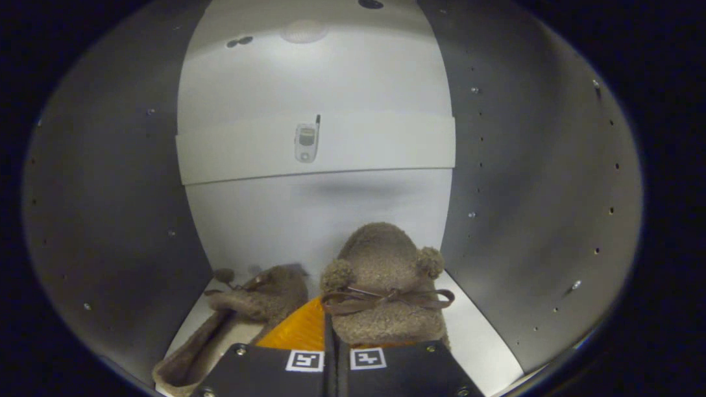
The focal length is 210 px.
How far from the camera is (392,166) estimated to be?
0.235m

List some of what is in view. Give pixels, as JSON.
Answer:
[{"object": "cabinet", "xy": [113, 195]}]

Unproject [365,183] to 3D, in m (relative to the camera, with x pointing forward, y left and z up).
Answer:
(0.238, -0.014, 0.020)

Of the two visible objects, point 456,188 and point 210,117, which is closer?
point 210,117

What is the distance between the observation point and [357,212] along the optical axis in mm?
248

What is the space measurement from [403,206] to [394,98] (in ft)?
0.481

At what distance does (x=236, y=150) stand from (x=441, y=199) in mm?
255

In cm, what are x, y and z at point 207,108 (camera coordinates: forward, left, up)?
(18.5, 16.6, 12.5)

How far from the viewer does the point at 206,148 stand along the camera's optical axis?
199mm

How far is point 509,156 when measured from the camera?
0.483ft

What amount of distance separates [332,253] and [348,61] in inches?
10.60

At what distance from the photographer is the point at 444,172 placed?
24.6cm

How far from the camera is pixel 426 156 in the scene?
235mm

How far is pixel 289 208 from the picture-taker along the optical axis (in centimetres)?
23.6

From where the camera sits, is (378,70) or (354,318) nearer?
(354,318)

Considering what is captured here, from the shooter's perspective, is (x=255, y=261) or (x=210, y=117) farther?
(x=255, y=261)

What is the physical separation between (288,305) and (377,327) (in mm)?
97

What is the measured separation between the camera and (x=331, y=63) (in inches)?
7.55
